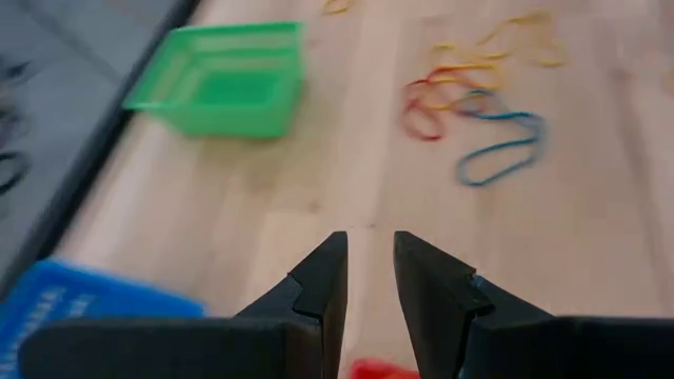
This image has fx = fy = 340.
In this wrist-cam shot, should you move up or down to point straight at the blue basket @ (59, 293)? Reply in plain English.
Shift down, then it points at the blue basket @ (59, 293).
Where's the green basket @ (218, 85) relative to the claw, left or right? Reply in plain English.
Confirmed: left.
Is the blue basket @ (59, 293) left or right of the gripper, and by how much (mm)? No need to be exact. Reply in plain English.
227 mm left to line up with the blue basket @ (59, 293).
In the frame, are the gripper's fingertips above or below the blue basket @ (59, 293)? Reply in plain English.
The gripper's fingertips appear above the blue basket @ (59, 293) in the frame.
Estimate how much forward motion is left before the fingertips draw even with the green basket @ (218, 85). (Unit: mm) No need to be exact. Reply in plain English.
Around 311 mm to go.
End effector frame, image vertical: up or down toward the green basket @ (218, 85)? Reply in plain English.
Go up.
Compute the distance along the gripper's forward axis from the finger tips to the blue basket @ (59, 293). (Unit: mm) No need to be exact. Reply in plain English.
121 mm.
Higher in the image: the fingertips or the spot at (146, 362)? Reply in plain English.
In the image, the fingertips appear higher than the spot at (146, 362).
